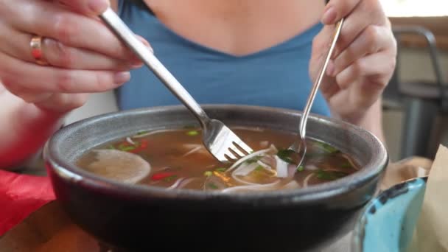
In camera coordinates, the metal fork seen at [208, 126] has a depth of 436 mm.
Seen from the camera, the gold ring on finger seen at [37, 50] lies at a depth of 390 mm.
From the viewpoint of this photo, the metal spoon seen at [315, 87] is 446 mm away.
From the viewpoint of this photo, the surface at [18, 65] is 404 mm away.
